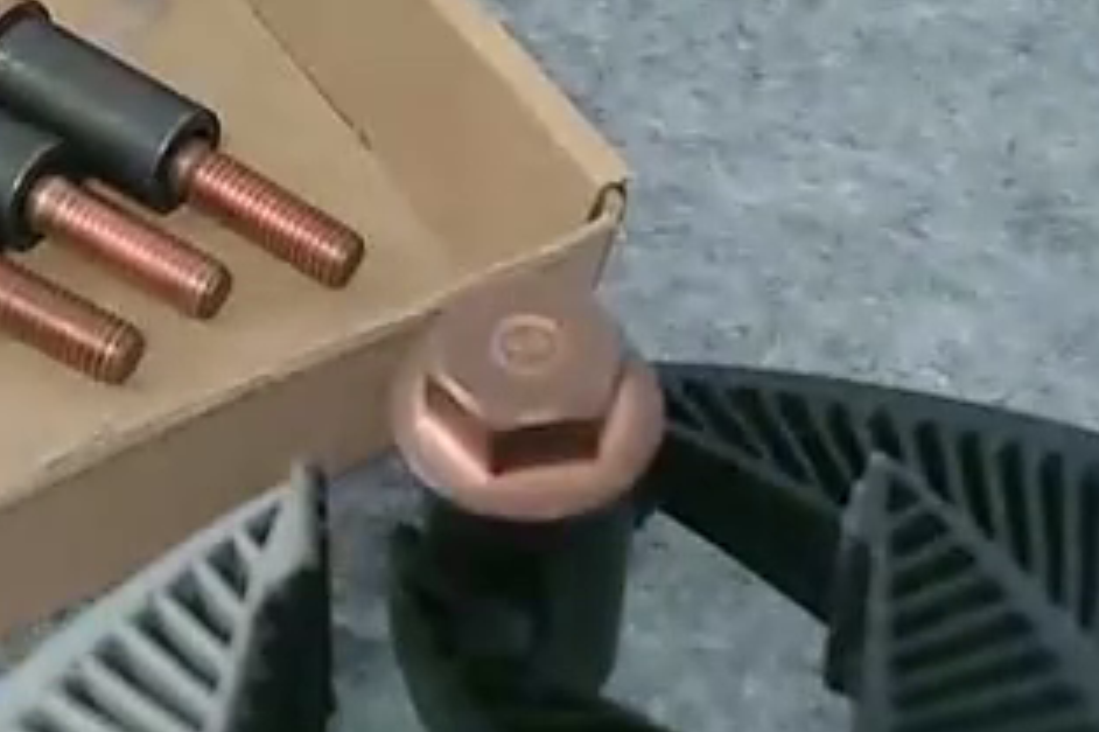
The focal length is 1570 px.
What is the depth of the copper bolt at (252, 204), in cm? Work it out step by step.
Real size: about 3.3 cm
Endpoints: (176, 158), (356, 268)
Apparent size = sqrt((356 - 176)^2 + (268 - 158)^2) = 211 px
Distance from the camera = focal length * real size / apparent size = 1570 * 3.3 / 211 = 24.6 cm
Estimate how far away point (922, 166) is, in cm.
28.9
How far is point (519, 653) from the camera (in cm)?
12.8
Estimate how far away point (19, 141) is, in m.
0.239
